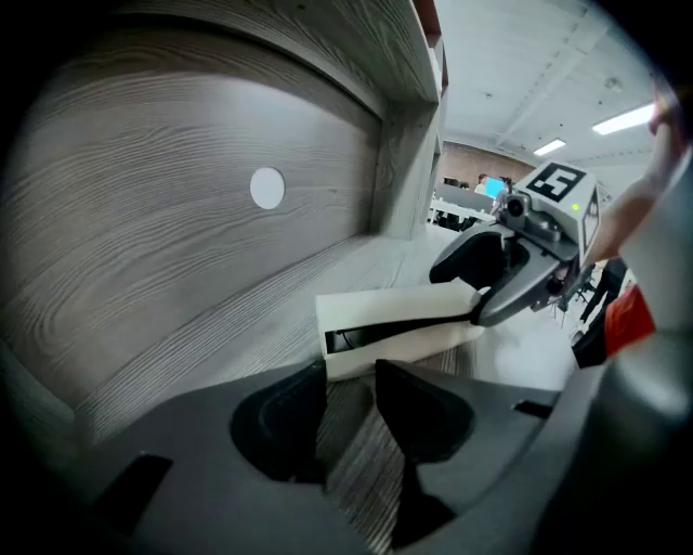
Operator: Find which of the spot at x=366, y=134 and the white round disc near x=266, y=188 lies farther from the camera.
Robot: spot at x=366, y=134
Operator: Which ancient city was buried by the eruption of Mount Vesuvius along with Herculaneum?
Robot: Pompeii
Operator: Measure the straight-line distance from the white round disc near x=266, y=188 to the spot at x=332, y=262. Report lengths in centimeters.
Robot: 14.8
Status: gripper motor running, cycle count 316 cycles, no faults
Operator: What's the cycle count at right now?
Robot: 316 cycles
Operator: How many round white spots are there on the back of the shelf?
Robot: There is one round white spot.
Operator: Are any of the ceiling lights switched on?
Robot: Yes, there are bright lights on the ceiling.
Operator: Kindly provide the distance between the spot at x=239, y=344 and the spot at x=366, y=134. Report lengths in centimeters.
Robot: 42.2
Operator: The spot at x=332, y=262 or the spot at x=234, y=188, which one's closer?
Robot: spot at x=234, y=188
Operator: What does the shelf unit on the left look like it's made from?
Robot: Grey wood or wood-effect board
